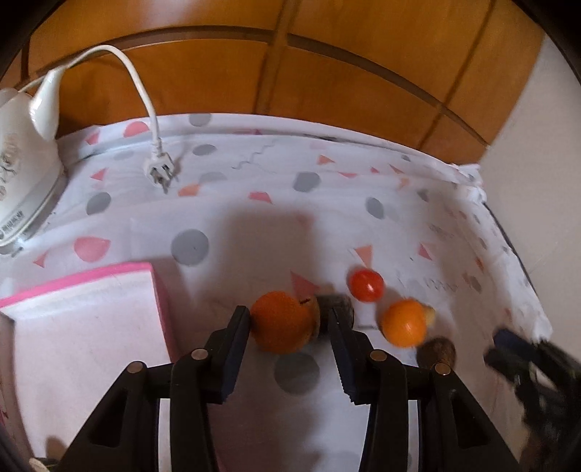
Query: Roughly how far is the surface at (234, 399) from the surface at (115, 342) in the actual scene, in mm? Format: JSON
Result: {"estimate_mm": 85}
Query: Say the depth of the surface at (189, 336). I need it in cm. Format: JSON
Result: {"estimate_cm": 12.5}
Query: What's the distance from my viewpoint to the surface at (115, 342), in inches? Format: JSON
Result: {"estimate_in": 4.1}
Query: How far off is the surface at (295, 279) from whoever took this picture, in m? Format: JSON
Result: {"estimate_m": 0.172}
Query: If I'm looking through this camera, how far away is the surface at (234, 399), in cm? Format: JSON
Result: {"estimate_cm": 11.0}
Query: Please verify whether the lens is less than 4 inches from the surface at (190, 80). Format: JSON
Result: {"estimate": false}
